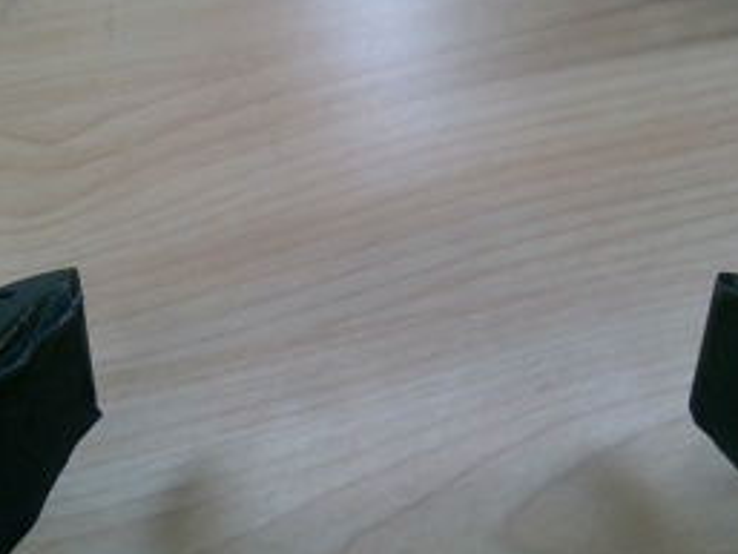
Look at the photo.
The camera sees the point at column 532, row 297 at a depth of 0.130 meters.
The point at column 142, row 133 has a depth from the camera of 0.162 meters.
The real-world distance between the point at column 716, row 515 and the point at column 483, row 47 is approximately 0.127 meters.
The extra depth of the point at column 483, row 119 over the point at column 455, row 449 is 0.047 meters.
